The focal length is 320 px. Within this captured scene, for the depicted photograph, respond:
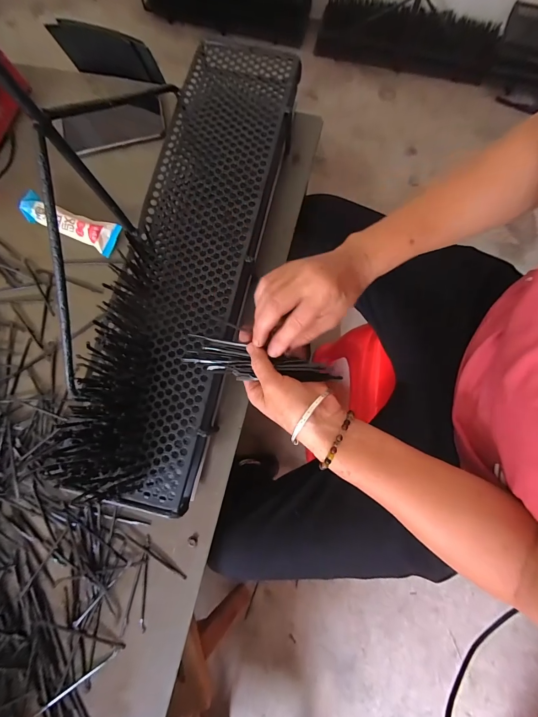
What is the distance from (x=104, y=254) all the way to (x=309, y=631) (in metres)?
1.057

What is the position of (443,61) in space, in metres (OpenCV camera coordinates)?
(0.624, -1.066, 1.151)

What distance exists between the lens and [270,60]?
442 millimetres

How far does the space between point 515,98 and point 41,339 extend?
5.633 ft

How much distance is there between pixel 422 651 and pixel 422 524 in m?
0.942

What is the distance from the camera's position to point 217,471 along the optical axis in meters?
0.425

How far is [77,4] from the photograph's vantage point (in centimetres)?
134.2

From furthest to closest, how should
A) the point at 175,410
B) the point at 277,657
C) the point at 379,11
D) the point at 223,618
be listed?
the point at 379,11
the point at 277,657
the point at 223,618
the point at 175,410

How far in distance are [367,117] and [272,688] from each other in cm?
183.9

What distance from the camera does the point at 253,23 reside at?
4.029 feet

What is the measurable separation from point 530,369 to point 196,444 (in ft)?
1.031

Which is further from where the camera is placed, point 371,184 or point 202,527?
point 371,184

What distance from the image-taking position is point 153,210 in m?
0.404

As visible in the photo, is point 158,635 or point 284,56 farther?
point 284,56

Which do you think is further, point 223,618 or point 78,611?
point 223,618

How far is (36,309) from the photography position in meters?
0.466

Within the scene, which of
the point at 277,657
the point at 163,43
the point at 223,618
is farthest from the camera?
the point at 163,43

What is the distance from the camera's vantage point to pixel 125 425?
1.157ft

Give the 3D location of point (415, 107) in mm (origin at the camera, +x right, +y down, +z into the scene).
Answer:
(546, -936, 1195)

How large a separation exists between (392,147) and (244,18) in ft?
2.499

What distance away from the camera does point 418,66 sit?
1.179m

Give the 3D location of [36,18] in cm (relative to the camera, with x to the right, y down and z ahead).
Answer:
(-96.0, -140.2, 132.5)

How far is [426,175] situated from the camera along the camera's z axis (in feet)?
3.797
